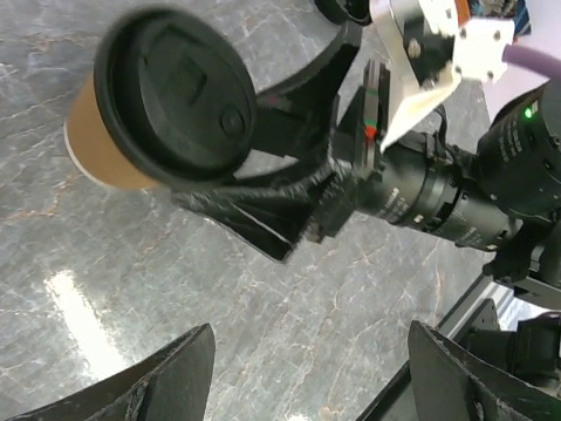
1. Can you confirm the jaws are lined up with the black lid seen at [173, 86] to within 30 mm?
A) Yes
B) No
B) No
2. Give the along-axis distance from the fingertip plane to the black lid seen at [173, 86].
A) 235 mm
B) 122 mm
B) 122 mm
